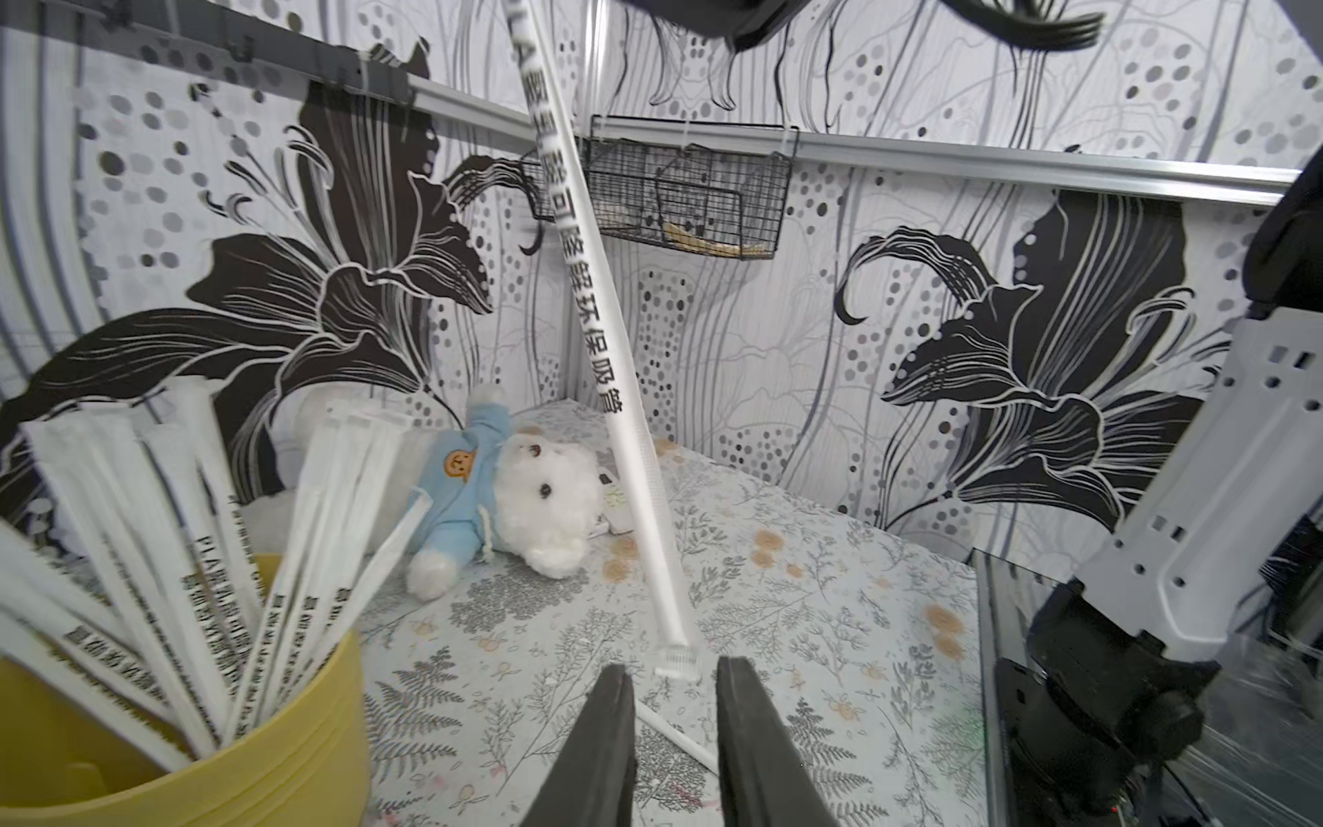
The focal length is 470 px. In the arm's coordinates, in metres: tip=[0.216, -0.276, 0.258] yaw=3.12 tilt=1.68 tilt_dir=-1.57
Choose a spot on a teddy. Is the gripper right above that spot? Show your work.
Teddy: at (529, 494)
Where the gripper would land: below the picture
Error right in the picture ≈ -0.107 m
Error up in the picture ≈ 0.324 m
Picture right, in the arm's axes = (cos(yaw), sin(yaw)) = (cos(3.12), sin(3.12)) = (-1.000, 0.022)
Picture up, in the arm's axes = (-sin(yaw), cos(yaw)) = (-0.022, -1.000)
Move = error right × picture right + error up × picture up = -0.107 × (-1.000, 0.022) + 0.324 × (-0.022, -1.000) = (0.100, -0.326) m
New position = tip + move = (0.216, -0.276) + (0.100, -0.326) = (0.316, -0.602) m
Length of the move = √(0.100² + (-0.326)²) = 0.341 m
Lined up (within 0.02 m)? 0.341 ≥ 0.02, so no
